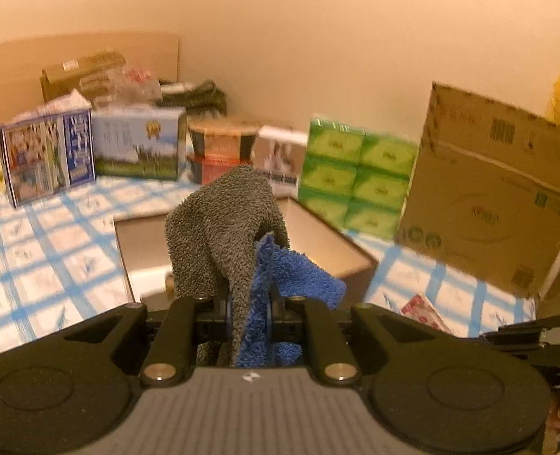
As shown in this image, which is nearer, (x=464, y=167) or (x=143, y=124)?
(x=464, y=167)

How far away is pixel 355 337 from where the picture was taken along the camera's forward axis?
9.1cm

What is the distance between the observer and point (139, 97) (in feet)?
3.724

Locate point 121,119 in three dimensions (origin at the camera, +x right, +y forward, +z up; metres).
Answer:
(-0.443, 0.750, 0.305)

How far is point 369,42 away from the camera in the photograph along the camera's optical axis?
40.91 inches

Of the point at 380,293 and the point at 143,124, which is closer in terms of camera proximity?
the point at 380,293

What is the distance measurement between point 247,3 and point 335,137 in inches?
43.69

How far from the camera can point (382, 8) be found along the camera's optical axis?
3.096 feet

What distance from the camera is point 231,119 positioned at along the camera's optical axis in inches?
53.58

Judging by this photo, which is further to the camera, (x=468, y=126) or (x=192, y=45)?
(x=192, y=45)

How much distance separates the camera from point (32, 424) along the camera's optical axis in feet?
0.109

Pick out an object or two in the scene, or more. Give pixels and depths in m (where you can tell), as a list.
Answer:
- wall (301,29): 1.169 m
- towels (244,244)
- checked cloth (33,256): 0.463 m

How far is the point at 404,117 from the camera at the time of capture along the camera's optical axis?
1093 mm

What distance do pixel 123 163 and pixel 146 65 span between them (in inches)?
41.04

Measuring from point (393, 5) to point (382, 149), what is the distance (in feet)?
2.475

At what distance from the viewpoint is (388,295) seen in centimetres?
55.3

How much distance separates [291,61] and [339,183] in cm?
85.1

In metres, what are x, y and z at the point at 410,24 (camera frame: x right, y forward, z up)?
(0.525, 0.914, 0.758)
